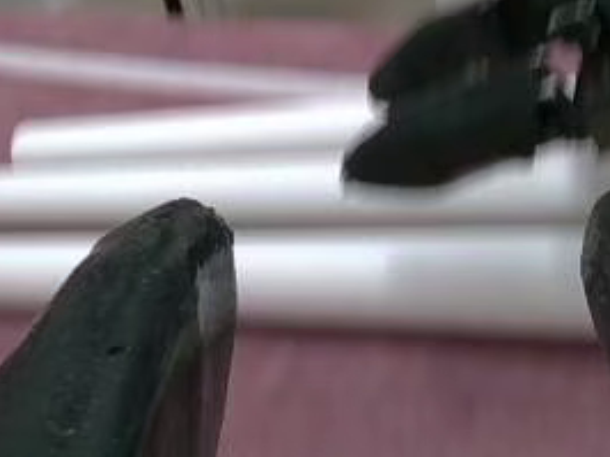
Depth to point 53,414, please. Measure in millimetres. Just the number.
63
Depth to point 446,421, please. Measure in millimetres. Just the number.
321
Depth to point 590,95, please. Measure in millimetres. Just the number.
256
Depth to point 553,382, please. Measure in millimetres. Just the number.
321
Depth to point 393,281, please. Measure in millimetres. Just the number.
362
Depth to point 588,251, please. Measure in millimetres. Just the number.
100
